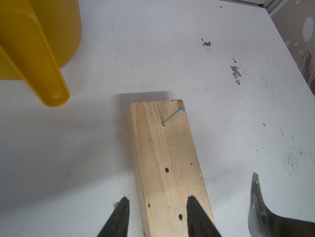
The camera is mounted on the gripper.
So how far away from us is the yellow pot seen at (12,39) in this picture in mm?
roughly 91 millimeters

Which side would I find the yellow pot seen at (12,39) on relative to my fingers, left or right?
left

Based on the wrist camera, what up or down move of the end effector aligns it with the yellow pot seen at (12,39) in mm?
92 millimeters up

